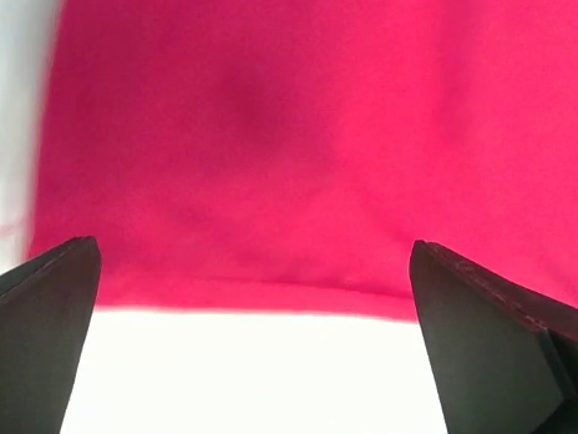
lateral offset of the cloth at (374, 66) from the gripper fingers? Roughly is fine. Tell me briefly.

43 mm to the right, roughly.

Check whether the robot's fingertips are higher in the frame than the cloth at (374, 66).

No.

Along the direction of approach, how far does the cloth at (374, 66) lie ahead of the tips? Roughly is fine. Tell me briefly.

Looks like 71 mm.

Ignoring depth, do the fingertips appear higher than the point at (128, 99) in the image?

No.

